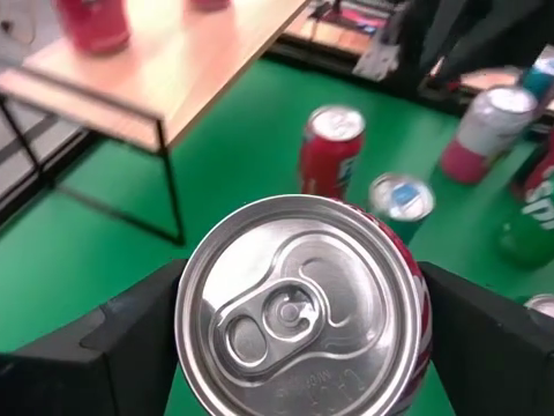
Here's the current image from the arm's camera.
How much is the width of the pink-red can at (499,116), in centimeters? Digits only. 6.6
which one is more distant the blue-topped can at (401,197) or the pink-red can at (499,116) pink-red can
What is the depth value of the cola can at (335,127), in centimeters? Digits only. 38.4
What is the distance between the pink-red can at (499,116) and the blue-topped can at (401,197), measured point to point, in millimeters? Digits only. 219
